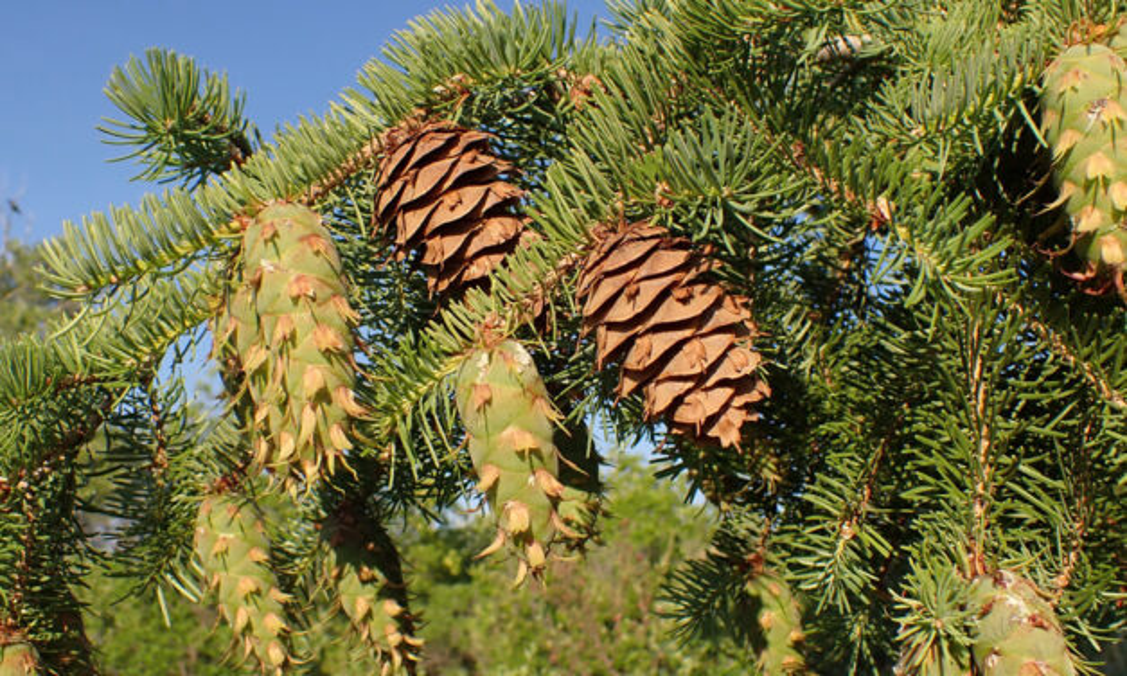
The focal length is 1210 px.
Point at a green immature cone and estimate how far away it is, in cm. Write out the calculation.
Location: (292, 344)
Edge pixels: (281, 204), (306, 484)
Size in the image = √((306 − 281)² + (484 − 204)²) = 281 px
True size ≈ 12.0 cm
Depth = focal length × true size ÷ size in the image = 1210 × 12.0 ÷ 281 = 51.7 cm
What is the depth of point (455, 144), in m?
0.596
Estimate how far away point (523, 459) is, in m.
0.496
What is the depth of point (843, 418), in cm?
62.6
